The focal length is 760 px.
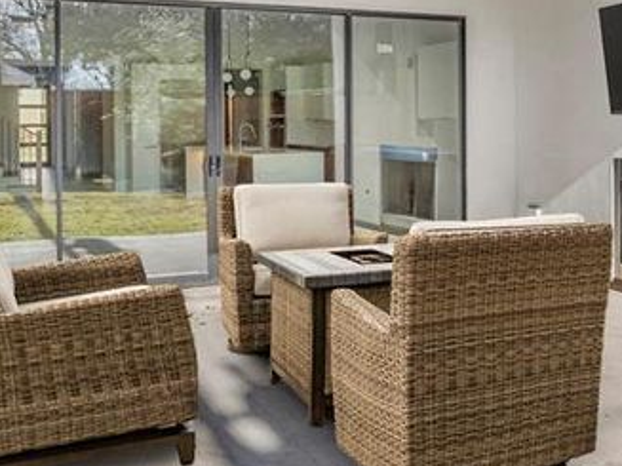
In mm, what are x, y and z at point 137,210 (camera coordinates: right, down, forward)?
(-1277, -186, 5545)

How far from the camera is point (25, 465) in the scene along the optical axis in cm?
262

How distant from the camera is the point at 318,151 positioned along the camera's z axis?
243 inches

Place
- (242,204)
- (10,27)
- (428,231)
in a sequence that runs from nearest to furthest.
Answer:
(428,231) < (242,204) < (10,27)

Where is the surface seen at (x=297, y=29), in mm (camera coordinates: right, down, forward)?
(-110, -1638, 5890)

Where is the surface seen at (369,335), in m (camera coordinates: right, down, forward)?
(0.19, 0.32, 2.57)

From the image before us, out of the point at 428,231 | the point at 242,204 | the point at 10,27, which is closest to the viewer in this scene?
the point at 428,231

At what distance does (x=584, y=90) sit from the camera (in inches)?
233

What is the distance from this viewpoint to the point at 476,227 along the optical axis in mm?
2462

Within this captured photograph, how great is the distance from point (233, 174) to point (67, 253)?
136 centimetres

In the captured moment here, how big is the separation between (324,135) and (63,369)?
3.90m

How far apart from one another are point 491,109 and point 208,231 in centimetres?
272

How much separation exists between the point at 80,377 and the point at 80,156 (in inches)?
117

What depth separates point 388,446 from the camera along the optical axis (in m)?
2.55

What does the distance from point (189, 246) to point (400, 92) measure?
2.23m

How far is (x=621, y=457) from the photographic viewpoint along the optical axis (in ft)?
9.85

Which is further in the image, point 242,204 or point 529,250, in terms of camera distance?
point 242,204

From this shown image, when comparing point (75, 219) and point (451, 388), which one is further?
point (75, 219)

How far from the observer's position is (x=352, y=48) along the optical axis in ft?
20.1

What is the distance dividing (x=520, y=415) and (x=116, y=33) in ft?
12.9

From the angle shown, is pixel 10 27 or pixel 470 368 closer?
pixel 470 368

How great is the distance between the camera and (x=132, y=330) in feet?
8.81

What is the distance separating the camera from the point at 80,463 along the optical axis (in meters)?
2.93
